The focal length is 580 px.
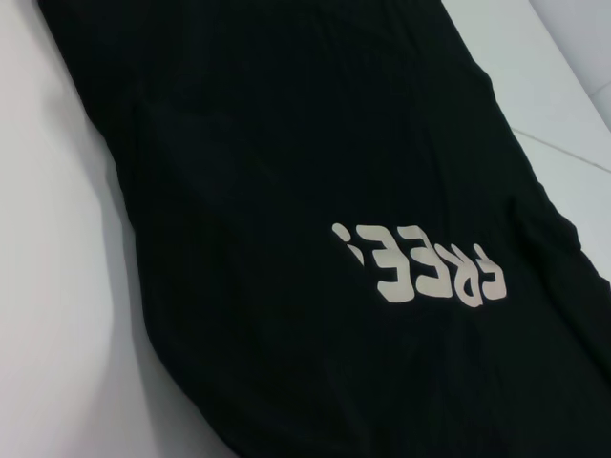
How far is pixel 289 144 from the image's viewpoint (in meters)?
0.351

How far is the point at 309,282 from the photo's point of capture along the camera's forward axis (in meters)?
0.290

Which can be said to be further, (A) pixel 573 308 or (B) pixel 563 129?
(B) pixel 563 129

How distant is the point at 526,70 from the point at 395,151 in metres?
0.460

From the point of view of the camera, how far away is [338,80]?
43.4 centimetres

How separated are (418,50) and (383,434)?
15.80 inches

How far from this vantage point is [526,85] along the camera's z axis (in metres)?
0.761

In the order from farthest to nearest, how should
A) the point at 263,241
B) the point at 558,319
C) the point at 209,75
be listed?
the point at 558,319 > the point at 209,75 > the point at 263,241

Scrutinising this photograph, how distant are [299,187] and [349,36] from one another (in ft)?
0.678

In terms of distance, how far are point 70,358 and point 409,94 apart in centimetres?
37.8

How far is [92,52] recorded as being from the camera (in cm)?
27.9

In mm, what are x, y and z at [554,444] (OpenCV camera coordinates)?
(160, 133, 369)

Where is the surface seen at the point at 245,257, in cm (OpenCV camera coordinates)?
(-2.4, 1.1, 26.4)

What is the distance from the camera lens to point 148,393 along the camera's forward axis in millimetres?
217

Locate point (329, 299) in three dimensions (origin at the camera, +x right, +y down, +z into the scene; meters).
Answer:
(0.015, 0.034, 0.294)

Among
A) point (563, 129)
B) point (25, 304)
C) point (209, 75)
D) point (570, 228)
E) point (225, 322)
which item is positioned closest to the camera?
point (25, 304)

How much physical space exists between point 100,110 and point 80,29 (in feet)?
0.160

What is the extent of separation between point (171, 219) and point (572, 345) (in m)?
0.351

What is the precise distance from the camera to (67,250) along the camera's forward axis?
0.743ft

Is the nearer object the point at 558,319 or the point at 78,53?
the point at 78,53

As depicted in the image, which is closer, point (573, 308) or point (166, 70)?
point (166, 70)

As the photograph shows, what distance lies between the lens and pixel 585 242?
1.980 feet

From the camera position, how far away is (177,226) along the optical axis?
0.808 ft
